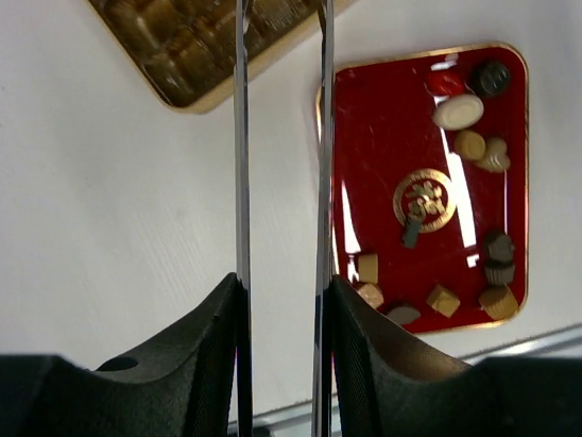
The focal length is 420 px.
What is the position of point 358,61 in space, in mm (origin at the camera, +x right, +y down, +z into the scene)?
(54, -127, 340)

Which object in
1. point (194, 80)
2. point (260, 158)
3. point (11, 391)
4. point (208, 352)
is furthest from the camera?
point (260, 158)

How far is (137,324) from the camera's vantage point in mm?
391

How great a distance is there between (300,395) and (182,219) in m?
0.21

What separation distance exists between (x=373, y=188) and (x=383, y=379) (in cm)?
31.0

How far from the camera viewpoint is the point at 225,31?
1.058 ft

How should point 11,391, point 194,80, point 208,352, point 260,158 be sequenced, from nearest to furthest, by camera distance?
1. point 11,391
2. point 208,352
3. point 194,80
4. point 260,158

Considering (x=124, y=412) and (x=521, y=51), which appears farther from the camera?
(x=521, y=51)

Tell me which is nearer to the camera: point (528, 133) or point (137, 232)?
point (528, 133)

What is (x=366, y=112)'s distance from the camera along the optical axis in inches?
13.63

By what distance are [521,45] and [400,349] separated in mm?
347

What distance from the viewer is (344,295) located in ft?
0.39

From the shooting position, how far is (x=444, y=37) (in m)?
0.34

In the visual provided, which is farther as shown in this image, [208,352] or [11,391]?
[208,352]

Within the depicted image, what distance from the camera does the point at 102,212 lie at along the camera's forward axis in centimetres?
36.6

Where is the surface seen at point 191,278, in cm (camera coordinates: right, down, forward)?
(-9.1, 5.5, 38.1)

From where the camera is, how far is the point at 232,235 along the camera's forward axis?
372 millimetres

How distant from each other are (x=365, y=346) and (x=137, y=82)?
32.4 centimetres

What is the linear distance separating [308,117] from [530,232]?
0.739ft

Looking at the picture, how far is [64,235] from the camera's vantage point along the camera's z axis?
0.37m

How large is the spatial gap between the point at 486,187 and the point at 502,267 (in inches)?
2.80

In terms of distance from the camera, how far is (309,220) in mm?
369

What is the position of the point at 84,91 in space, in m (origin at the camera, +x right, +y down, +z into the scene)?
(-0.169, -0.103, 0.343)
